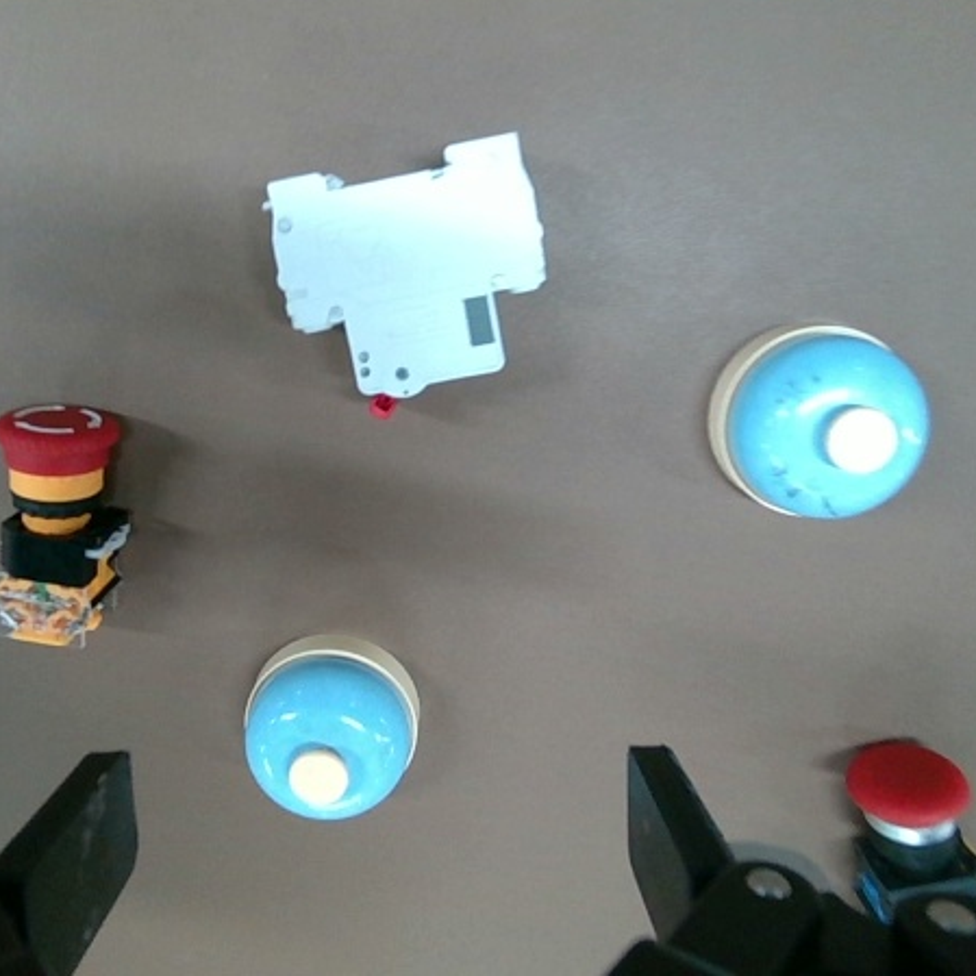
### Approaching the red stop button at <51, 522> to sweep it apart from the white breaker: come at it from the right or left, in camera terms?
right

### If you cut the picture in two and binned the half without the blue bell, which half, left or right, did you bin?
right

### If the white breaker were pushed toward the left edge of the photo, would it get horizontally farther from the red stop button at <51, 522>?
no

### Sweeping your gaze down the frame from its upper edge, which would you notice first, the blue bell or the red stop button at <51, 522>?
the red stop button

